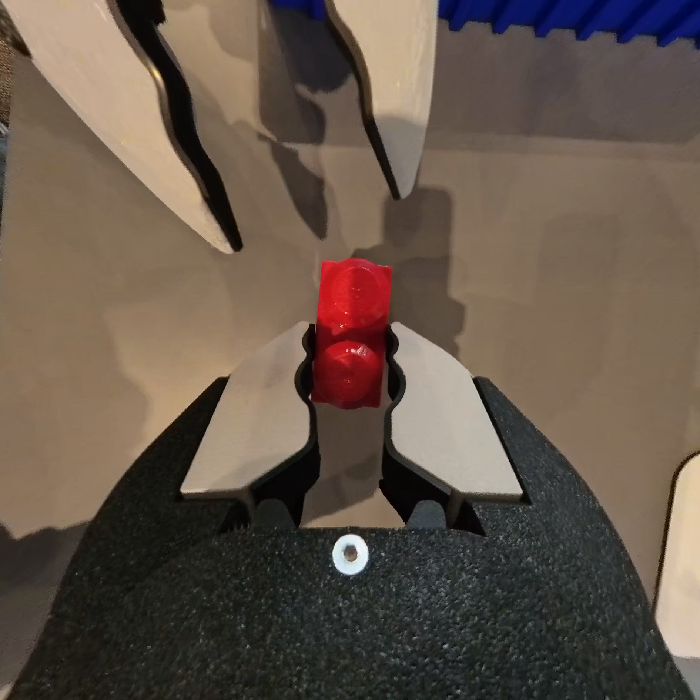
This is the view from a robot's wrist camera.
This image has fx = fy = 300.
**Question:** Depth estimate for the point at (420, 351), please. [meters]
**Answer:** approx. 0.105 m

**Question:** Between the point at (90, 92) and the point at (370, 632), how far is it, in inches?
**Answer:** approx. 4.7 in

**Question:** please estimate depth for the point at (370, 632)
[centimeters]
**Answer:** approx. 4.1 cm

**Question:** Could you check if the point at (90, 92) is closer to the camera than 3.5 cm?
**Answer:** no

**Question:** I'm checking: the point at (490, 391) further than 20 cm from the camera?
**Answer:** no

